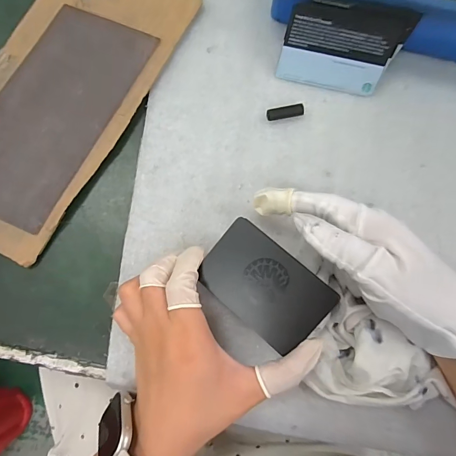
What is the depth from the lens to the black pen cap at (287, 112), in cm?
30.1
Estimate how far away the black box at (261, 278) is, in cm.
23.9
